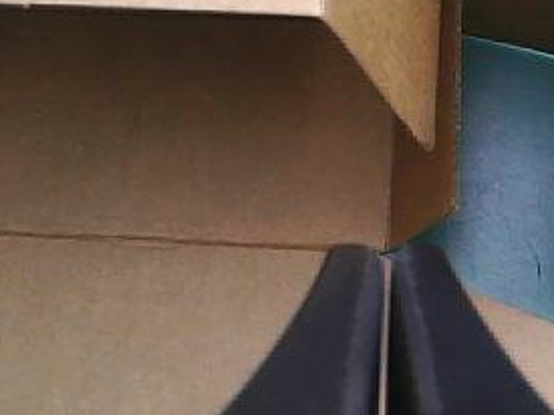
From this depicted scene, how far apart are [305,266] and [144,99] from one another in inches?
3.94

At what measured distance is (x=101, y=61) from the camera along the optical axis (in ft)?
1.428

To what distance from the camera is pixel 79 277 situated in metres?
0.418

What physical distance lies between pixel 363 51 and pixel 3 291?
0.773 ft

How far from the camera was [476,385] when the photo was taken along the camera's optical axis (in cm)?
8.9

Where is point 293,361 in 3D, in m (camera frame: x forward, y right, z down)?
(0.094, 0.002, 0.014)

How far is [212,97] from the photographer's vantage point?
16.65 inches

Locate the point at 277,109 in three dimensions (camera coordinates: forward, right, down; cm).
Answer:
(41.7, 0.0, -4.1)

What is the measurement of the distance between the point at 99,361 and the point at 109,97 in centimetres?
10.7

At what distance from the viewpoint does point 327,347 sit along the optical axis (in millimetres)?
95

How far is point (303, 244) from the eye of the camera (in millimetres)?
404

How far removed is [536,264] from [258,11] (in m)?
0.214

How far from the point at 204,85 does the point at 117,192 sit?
5.6 centimetres

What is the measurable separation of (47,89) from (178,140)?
0.063 meters

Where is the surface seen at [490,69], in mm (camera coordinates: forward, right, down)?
(407, 89, -57)

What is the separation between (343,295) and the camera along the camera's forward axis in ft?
0.346

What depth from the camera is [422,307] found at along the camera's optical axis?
0.337 ft

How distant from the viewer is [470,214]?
39.6 cm
